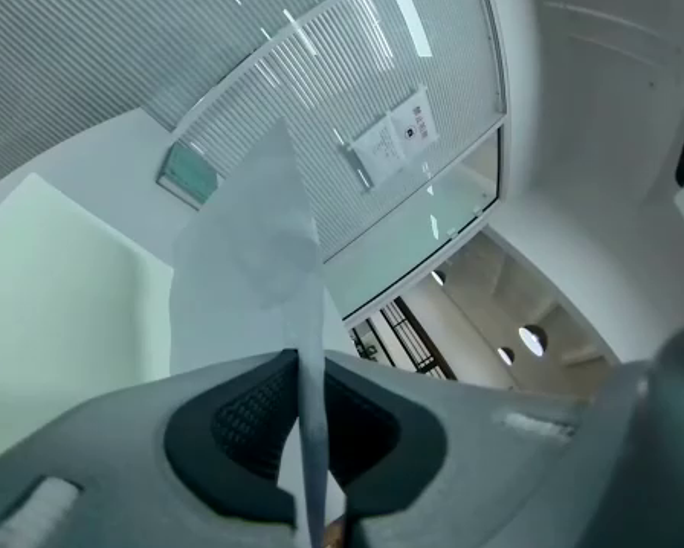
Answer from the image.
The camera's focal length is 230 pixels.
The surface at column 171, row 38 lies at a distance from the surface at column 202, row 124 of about 32 centimeters.
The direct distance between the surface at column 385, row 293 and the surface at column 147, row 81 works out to 223 centimeters.
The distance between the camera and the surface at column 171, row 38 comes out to 37 centimeters.
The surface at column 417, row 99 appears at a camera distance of 93 centimeters.
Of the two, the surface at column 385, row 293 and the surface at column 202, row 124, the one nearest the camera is the surface at column 202, row 124.
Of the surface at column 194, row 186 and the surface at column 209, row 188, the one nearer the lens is the surface at column 194, row 186.
